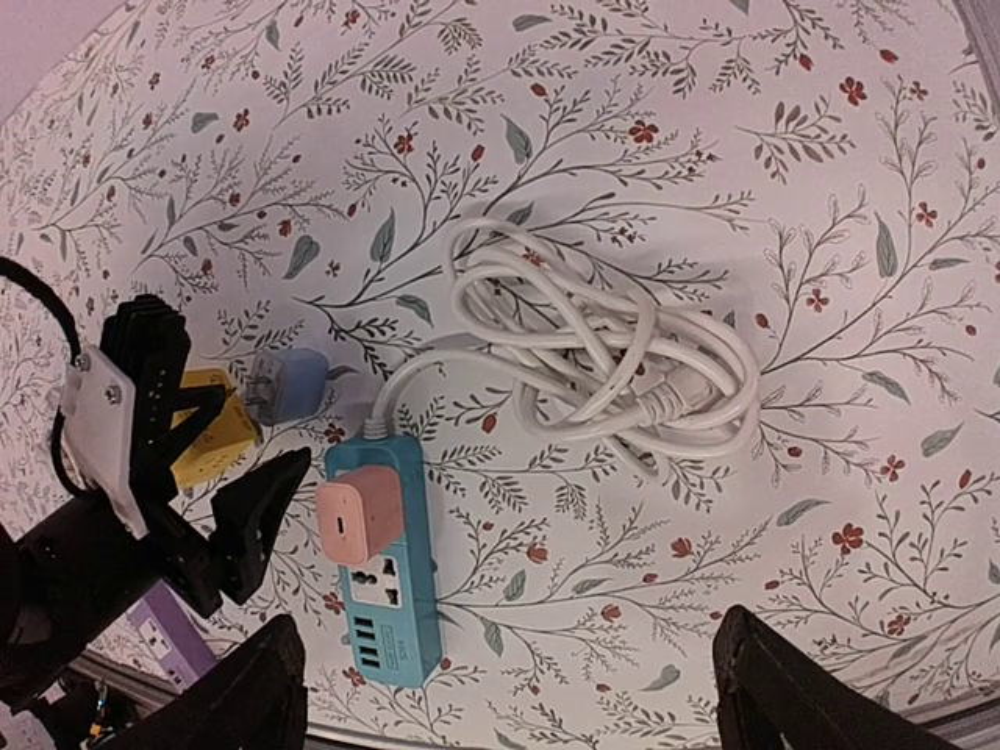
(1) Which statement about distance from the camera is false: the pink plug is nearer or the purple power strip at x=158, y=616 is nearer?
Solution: the purple power strip is nearer
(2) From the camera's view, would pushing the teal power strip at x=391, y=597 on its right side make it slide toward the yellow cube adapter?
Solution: yes
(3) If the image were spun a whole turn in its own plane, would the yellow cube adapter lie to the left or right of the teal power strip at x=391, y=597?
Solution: left
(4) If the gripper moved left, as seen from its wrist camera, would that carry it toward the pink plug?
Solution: yes
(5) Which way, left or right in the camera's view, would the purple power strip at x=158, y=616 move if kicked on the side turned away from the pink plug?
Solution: right
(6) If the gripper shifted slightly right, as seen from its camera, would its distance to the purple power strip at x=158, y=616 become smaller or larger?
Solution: larger
